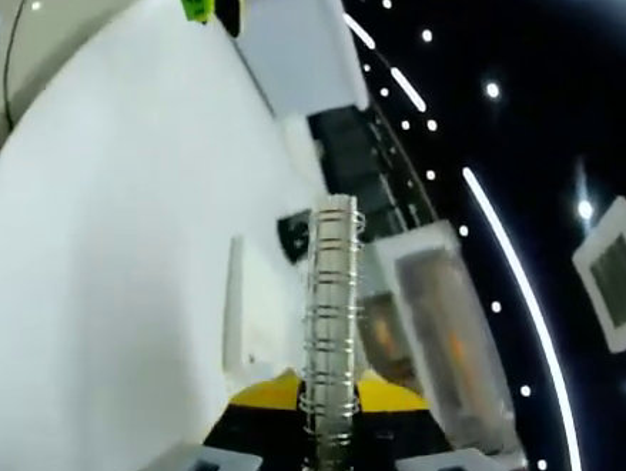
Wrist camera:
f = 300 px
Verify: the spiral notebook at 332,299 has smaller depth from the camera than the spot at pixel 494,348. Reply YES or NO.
YES.
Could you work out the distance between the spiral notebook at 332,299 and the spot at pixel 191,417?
About 14 centimeters.
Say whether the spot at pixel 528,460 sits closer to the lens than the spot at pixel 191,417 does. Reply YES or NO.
NO.
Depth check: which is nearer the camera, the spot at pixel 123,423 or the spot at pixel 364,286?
The spot at pixel 123,423.
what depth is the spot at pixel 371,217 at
About 571 centimeters.
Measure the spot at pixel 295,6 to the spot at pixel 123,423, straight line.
About 68 centimeters.
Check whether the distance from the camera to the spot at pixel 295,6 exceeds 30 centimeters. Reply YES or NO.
YES.
